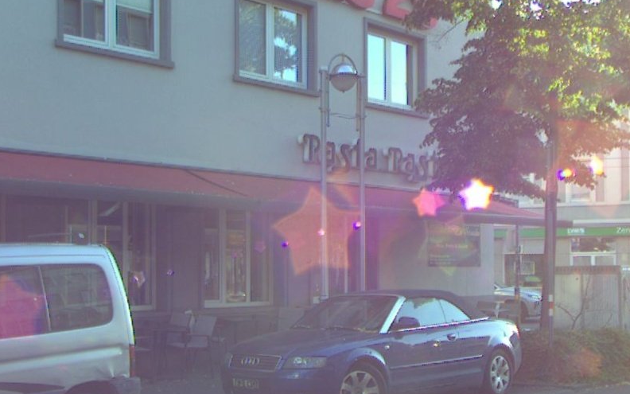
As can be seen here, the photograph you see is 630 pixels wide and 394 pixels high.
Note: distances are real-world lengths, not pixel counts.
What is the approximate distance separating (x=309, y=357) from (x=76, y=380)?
270 cm

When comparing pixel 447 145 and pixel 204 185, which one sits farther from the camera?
pixel 447 145

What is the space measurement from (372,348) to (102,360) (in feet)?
10.9

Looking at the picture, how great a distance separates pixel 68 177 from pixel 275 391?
3.44 meters

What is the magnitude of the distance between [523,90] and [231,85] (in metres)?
4.90

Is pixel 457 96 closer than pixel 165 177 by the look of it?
No

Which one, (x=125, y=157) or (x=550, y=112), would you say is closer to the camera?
(x=125, y=157)

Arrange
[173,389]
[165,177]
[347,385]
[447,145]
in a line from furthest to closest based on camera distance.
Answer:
1. [447,145]
2. [165,177]
3. [173,389]
4. [347,385]

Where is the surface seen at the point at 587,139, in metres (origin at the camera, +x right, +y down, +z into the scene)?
(4.71, -0.93, 14.73)

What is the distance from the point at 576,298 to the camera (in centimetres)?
1504

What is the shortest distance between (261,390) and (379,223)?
27.7 feet

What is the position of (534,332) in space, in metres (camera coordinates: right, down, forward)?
(3.26, 1.99, 12.32)

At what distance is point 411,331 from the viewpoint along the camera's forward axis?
916 centimetres

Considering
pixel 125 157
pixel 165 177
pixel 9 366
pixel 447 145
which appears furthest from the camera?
pixel 447 145

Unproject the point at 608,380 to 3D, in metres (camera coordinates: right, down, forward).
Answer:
(4.08, 2.51, 11.57)

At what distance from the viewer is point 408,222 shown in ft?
55.5

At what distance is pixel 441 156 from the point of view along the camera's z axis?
1428cm

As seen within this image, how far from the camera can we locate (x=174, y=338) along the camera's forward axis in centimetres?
1119

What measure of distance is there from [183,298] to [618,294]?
7.75 m

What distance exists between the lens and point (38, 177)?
28.3 feet

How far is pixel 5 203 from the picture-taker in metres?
10.4

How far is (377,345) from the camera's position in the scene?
8672 mm

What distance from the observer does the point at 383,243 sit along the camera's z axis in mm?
16266
